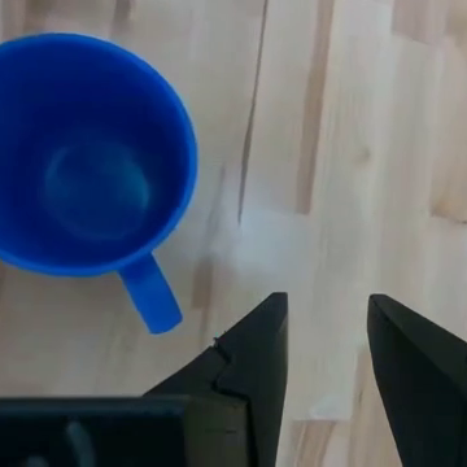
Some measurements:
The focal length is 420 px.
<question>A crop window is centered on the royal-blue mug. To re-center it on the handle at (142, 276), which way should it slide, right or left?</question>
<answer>right</answer>
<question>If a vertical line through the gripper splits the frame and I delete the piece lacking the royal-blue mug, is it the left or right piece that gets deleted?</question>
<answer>right</answer>
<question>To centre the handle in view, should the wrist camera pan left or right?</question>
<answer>left</answer>
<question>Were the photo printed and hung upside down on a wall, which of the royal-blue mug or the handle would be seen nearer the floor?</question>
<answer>the royal-blue mug</answer>
